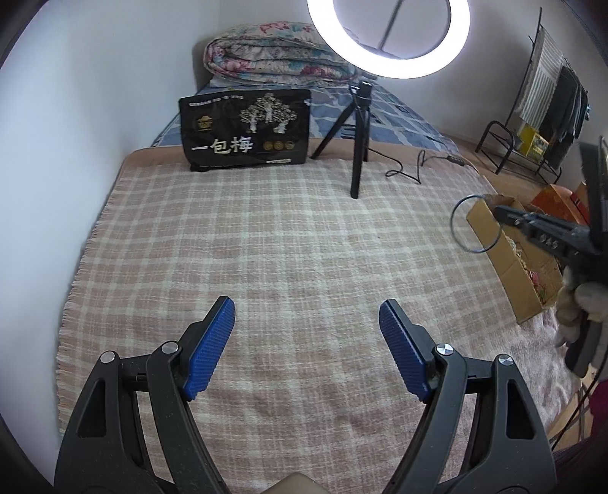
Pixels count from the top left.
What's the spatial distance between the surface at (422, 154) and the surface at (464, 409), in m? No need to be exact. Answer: 0.59 metres.
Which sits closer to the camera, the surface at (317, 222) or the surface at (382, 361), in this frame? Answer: The surface at (382, 361).
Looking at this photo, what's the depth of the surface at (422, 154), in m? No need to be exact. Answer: 0.55 metres.
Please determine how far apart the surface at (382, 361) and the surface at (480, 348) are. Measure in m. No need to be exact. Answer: 0.16 metres.
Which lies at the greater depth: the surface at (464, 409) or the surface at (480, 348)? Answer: The surface at (480, 348).
